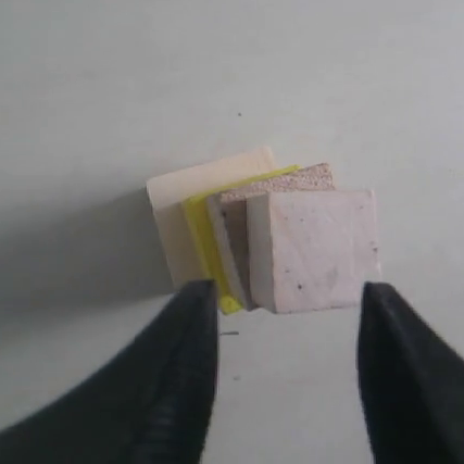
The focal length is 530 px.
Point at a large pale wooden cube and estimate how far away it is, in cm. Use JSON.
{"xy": [314, 240], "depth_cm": 17.9}
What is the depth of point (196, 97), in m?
0.40
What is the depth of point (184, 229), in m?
0.31
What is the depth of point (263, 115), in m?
0.41
